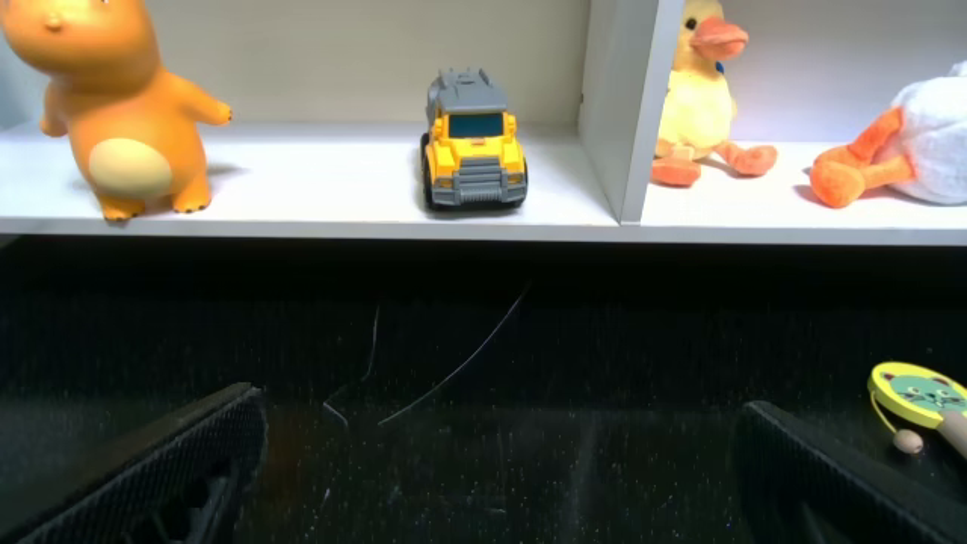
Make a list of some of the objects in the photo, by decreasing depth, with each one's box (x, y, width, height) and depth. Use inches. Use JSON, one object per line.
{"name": "yellow duck plush toy", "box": [653, 0, 124, 187], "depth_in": 13.4}
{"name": "white plush toy", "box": [810, 62, 157, 145], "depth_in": 11.7}
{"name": "yellow toy truck", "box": [420, 70, 109, 140], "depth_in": 11.1}
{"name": "orange dinosaur toy", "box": [0, 0, 231, 221], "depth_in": 10.6}

